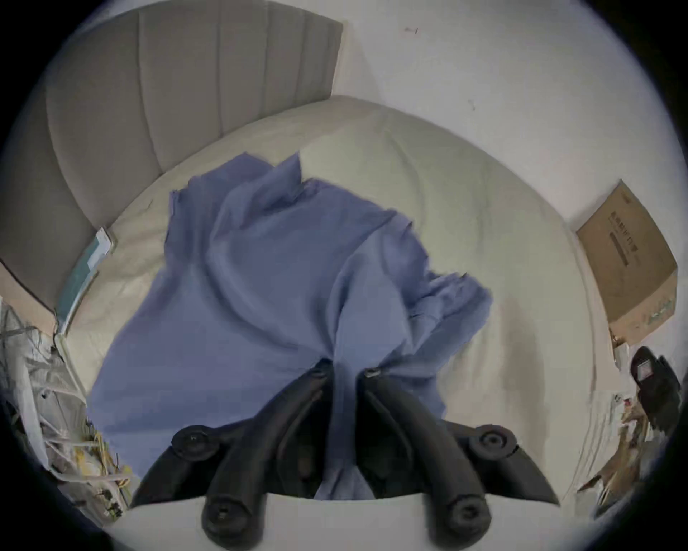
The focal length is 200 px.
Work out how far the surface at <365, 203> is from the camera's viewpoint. 25.0 centimeters
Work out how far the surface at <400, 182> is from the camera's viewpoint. 30.7 centimeters
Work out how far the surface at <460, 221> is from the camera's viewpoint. 28.8 centimeters
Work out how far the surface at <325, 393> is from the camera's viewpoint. 8.1 centimeters
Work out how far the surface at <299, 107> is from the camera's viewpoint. 48.7 centimeters
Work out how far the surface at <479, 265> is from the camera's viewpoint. 24.6 centimeters
